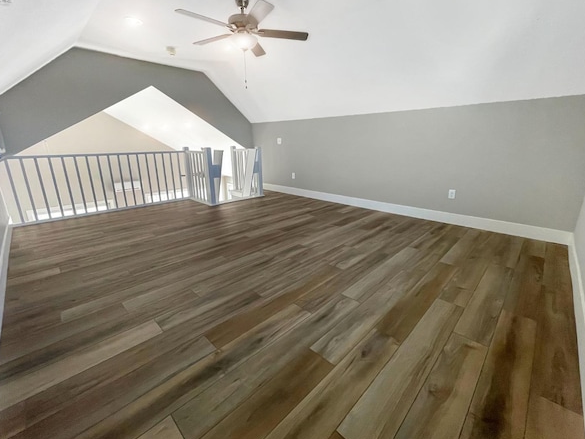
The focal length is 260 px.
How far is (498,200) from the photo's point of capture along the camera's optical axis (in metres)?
2.92

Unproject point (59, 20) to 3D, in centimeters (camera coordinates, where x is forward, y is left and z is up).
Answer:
(214, 196, 168)

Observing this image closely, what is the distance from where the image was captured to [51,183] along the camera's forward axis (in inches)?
237

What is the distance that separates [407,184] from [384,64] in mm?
1595

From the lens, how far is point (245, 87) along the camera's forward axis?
4.81 metres

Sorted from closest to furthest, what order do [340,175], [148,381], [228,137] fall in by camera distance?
[148,381], [340,175], [228,137]

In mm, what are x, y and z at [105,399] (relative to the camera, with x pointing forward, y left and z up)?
(1103, 774, -743)

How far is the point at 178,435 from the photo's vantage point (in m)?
0.96

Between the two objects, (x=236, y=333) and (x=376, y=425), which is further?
(x=236, y=333)

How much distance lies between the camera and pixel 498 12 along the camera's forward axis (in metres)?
2.05

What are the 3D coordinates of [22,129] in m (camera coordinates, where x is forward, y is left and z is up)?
(3.55, 3.71, 1.25)

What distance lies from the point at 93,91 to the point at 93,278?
11.3 feet

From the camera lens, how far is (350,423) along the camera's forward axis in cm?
100

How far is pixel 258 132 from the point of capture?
19.2 ft

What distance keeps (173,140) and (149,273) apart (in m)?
5.93

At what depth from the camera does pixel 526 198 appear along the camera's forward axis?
2.74 metres

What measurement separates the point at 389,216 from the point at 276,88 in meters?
2.93

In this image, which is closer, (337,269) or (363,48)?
(337,269)

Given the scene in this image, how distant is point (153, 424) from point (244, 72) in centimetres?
484

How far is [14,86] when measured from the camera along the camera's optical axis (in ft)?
11.1

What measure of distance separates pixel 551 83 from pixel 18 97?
245 inches

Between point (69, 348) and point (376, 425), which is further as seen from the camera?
point (69, 348)

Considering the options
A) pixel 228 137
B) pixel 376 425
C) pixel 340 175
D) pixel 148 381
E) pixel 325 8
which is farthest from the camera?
pixel 228 137
